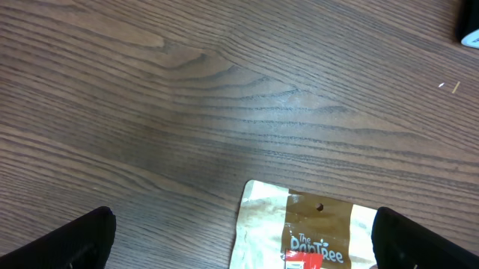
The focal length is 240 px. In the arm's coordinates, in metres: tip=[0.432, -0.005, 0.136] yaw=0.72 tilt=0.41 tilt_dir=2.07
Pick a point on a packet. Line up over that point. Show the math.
Packet: pixel (292, 220)
Going straight down, the gripper lands at: (226, 160)
Error right in the image ≈ 0.067 m
Error up in the image ≈ -0.062 m
Image right, in the arm's axes = (cos(yaw), sin(yaw)) = (cos(0.72), sin(0.72)) = (0.752, 0.659)
Image up, in the arm's axes = (-sin(yaw), cos(yaw)) = (-0.659, 0.752)
Move = error right × image right + error up × image up = 0.067 × (0.752, 0.659) + (-0.062) × (-0.659, 0.752) = (0.091, -0.002) m
Goal = tip + move = (0.432, -0.005) + (0.091, -0.002) = (0.523, -0.007) m
Length of the move = √(0.091² + (-0.002)²) = 0.091 m
Lined up to begin with (within 0.02 m)? 0.091 ≥ 0.02, so no
